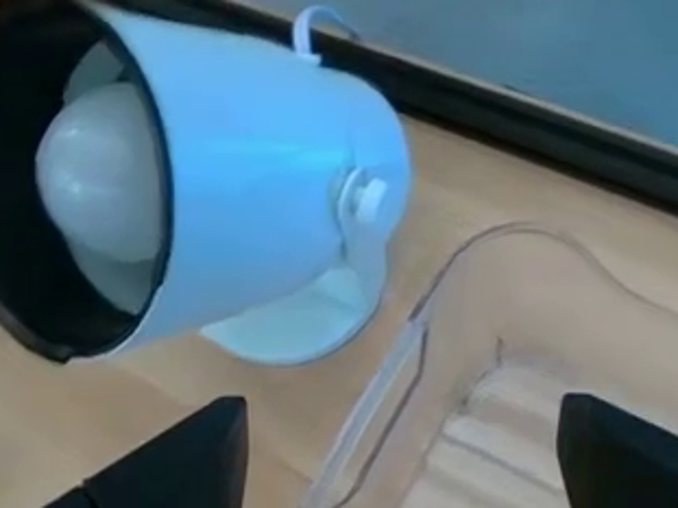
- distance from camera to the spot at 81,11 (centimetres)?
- About 19.8 cm.
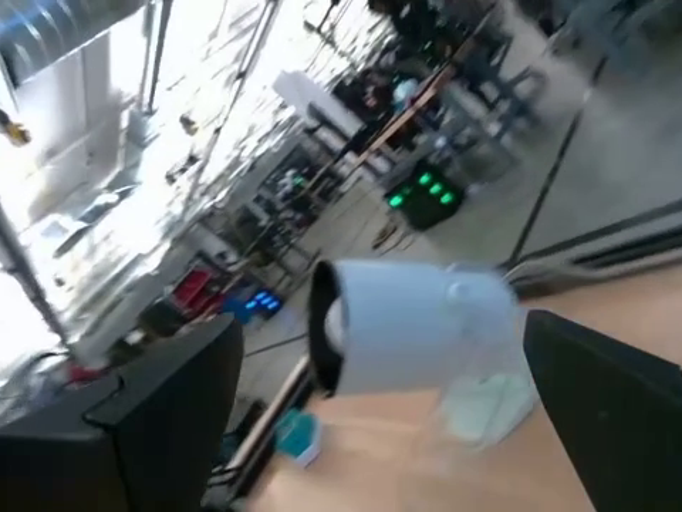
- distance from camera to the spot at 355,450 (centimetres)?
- About 53.2 cm.
